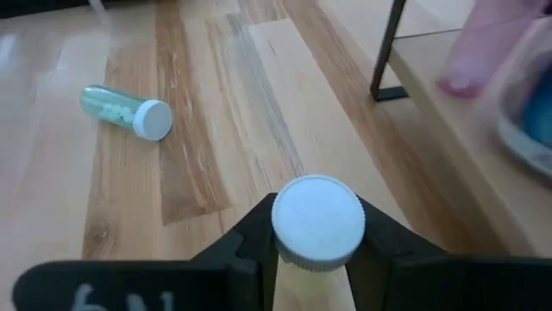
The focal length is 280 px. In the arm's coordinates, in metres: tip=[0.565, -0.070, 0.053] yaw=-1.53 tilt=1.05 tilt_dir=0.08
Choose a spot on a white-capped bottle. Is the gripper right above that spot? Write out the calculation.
White-capped bottle: pixel (317, 218)
Spot straight below the gripper: (307, 251)
Offset right in the image ≈ 0.002 m
Offset up in the image ≈ -0.019 m (measured in the arm's xy plane; from this camera angle, the point appears above the landing spot)
Image right, in the arm's axes = (cos(yaw), sin(yaw)) = (cos(-1.53), sin(-1.53)) = (0.041, -0.999)
Image up, in the arm's axes = (-sin(yaw), cos(yaw)) = (0.999, 0.041)
Move = offset right * image right + offset up * image up = 0.002 * (0.041, -0.999) + (-0.019) * (0.999, 0.041) = (-0.019, -0.003) m
Goal = tip + move = (0.565, -0.070) + (-0.019, -0.003) = (0.546, -0.073) m
Length of the move = sqrt((-0.019)^2 + (-0.003)^2) = 0.019 m
Lined up (within 0.02 m)? 0.019 < 0.02, so yes
